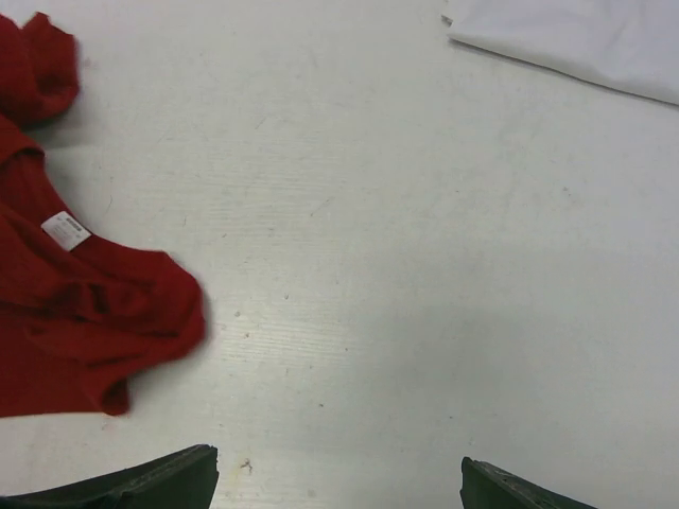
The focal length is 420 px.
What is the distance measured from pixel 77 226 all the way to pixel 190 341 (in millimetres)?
126

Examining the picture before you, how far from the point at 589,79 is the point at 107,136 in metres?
0.407

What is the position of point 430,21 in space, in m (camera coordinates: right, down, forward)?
(0.084, -0.209, 0.374)

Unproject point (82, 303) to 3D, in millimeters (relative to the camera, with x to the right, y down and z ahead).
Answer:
(-172, 34, 279)

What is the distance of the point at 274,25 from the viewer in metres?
0.379

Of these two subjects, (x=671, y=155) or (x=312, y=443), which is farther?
(x=671, y=155)

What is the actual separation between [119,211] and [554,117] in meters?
0.357

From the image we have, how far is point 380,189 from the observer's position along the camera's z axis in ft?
1.060

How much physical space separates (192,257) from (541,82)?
0.319 metres

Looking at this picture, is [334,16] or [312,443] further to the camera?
[334,16]

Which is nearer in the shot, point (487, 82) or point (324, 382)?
point (324, 382)

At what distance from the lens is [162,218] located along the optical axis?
12.66 inches

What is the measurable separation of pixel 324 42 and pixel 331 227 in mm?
178

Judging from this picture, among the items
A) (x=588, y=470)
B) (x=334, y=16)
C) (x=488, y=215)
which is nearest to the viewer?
(x=588, y=470)

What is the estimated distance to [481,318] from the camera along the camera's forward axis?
0.946 feet

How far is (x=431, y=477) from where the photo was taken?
0.847ft

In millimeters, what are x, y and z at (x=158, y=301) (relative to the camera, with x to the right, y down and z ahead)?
(-119, 32, 278)

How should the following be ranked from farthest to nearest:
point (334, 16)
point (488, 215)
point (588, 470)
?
1. point (334, 16)
2. point (488, 215)
3. point (588, 470)

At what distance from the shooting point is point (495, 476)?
0.103m

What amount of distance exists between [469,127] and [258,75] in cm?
18.5

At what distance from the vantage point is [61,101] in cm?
35.8

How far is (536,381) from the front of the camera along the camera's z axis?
0.274 m

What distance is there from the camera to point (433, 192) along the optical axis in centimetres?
32.1
